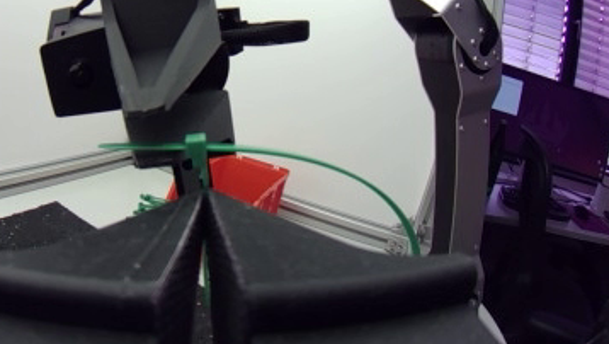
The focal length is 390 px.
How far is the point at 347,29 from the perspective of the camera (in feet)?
2.515

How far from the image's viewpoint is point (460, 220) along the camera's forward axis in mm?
359

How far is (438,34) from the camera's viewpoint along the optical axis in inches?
12.40

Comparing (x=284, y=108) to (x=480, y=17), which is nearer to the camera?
(x=480, y=17)

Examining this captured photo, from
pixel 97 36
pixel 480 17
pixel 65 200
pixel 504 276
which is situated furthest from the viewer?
pixel 504 276

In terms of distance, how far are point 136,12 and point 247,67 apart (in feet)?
2.395

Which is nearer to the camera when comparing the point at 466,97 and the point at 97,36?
the point at 97,36

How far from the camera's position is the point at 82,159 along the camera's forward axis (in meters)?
0.743

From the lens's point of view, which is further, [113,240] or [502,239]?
[502,239]

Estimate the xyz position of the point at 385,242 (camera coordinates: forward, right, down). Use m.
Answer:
(0.822, 0.179, 0.155)

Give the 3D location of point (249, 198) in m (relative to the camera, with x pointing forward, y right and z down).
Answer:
(0.775, -0.110, 0.054)

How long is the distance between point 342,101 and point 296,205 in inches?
9.67

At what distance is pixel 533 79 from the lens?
1544 mm

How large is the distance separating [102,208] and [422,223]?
2.070 feet

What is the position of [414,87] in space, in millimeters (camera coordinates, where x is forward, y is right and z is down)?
(761, 230, -161)

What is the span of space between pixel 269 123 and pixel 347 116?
17.9 cm

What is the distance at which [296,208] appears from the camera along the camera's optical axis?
864mm

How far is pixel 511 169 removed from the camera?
5.736 ft

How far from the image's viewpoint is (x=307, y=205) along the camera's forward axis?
862 mm

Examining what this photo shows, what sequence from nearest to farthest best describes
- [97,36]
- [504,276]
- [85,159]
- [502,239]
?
[97,36]
[85,159]
[504,276]
[502,239]

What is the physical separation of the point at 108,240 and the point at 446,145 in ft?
1.095

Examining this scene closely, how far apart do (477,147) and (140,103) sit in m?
0.315

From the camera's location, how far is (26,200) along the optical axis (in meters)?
0.572
